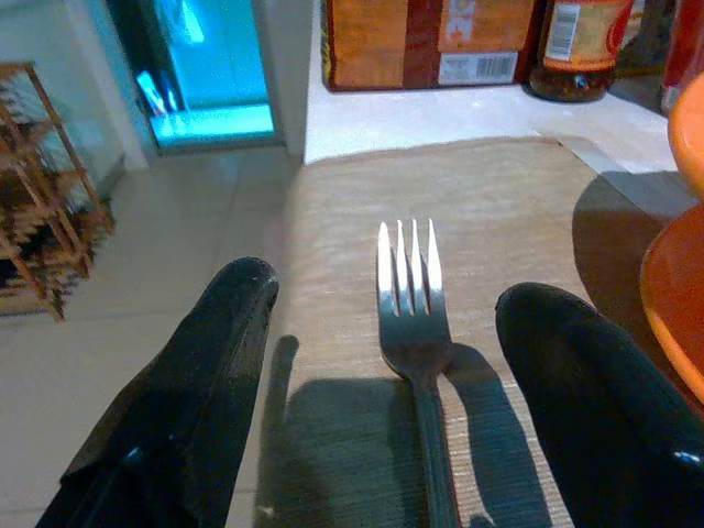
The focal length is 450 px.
The spot at <574, 41> is how far from the camera? Spell it out.
twelve inches
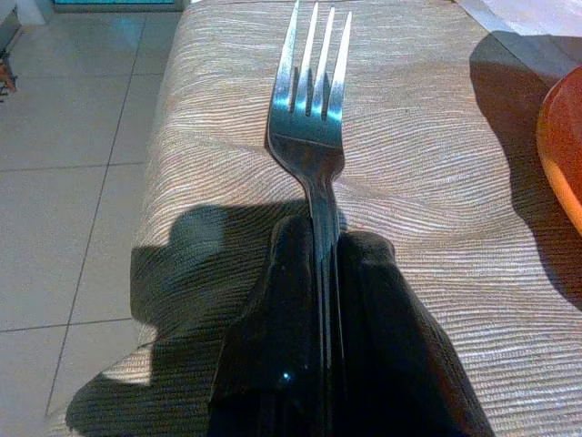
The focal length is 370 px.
The spot at <469, 104> is how far from the camera? Spell it out.
six inches
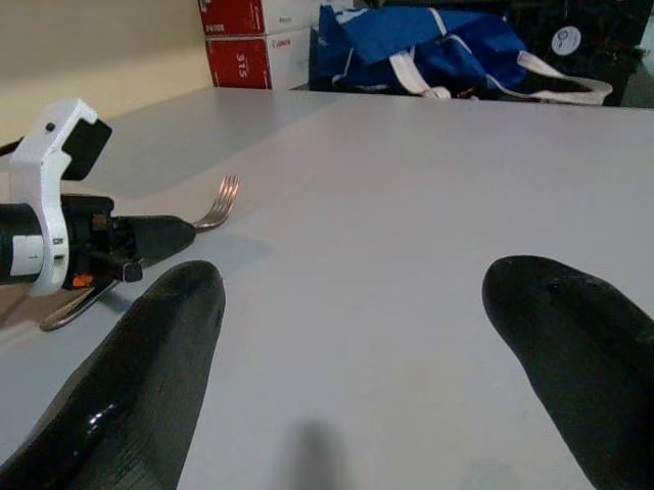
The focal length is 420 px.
The spot at <561, 278> is how far from the camera? Spell it out.
three inches
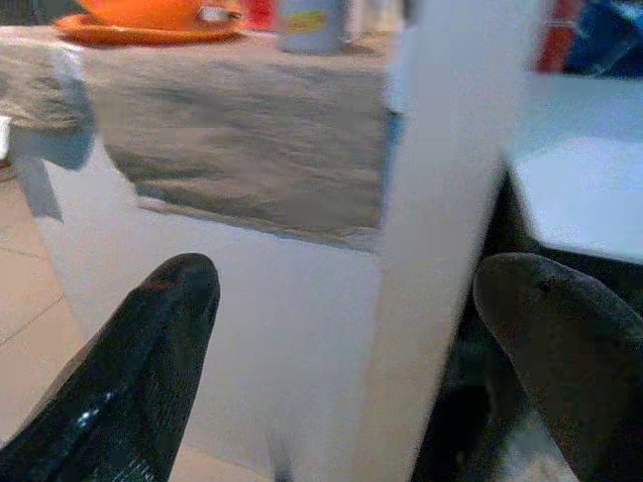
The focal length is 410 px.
The spot at <441, 76> is how far from the camera? Spell it out.
thirteen inches
